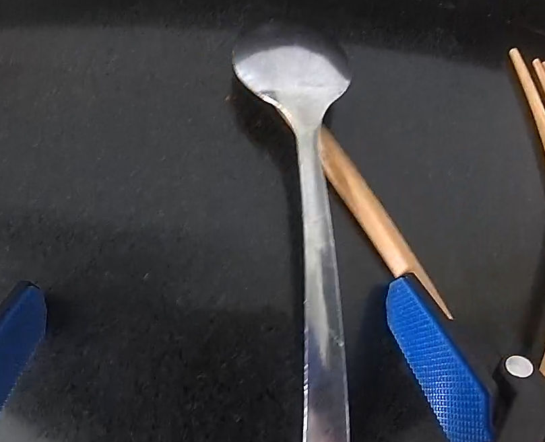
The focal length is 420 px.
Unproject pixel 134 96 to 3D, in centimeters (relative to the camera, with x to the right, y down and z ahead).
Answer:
(-5.2, -4.7, 14.7)

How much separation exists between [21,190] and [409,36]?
0.174 m

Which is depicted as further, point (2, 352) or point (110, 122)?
point (110, 122)

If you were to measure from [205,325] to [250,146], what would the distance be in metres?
0.064

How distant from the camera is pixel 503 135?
15.8cm

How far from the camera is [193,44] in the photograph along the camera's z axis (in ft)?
0.512

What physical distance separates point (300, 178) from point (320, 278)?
0.033 m

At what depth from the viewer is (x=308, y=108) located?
13.8 centimetres

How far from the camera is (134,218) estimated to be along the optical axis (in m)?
0.134

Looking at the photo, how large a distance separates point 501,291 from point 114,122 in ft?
0.520

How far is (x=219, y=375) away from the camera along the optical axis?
0.123 meters

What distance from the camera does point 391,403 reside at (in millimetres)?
124

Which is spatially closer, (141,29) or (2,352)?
(2,352)

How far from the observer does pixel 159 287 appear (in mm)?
128

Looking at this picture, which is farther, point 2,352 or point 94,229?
point 94,229

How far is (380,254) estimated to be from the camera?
137mm

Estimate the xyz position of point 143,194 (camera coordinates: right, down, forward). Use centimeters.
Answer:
(-4.4, -0.9, 13.7)

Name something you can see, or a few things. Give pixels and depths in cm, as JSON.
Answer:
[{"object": "silver spoon", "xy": [320, 268], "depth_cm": 12.7}, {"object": "wooden chopstick", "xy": [372, 218], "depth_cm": 13.6}]
